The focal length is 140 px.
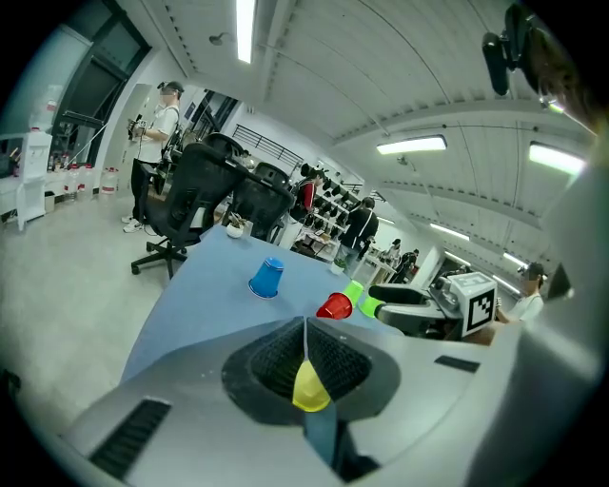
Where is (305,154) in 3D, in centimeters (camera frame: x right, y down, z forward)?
(17.0, -426.1, 601.0)

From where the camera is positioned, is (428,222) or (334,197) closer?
(334,197)

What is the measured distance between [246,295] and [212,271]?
101 mm

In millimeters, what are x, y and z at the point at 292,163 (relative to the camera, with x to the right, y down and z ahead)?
(-451, -3878, 6144)

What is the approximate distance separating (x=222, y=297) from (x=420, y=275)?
20.135 ft

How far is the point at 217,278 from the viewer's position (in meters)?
0.290

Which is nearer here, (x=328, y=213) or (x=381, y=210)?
(x=328, y=213)

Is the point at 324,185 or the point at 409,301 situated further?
the point at 324,185

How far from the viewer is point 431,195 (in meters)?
2.423

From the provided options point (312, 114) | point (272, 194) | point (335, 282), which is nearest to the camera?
point (335, 282)

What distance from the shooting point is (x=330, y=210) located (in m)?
3.143

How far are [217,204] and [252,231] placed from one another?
374mm

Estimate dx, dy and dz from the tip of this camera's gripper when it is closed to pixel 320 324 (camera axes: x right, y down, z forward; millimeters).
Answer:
(5, 2, -16)

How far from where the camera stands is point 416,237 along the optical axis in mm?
4421

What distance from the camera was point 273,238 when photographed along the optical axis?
156.8 cm

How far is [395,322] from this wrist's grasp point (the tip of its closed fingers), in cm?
13.7

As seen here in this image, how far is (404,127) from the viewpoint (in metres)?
1.514

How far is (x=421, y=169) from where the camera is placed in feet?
7.168

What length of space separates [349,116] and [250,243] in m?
2.934

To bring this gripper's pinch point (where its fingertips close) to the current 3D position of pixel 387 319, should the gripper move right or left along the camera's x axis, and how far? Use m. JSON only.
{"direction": "right", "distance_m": 0.107}

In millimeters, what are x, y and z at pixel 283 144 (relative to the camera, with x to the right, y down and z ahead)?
(-896, -4779, 5860)

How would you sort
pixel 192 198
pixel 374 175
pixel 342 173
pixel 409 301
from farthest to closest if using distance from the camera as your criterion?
pixel 342 173
pixel 374 175
pixel 192 198
pixel 409 301

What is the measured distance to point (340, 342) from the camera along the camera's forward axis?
0.068 meters

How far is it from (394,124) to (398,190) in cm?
214.0

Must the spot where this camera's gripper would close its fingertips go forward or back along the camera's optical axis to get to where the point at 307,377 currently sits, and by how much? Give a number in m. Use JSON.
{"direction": "forward", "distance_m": 0.068}

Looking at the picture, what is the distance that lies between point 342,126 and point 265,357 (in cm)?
352.2

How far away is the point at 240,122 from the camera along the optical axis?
5.278m
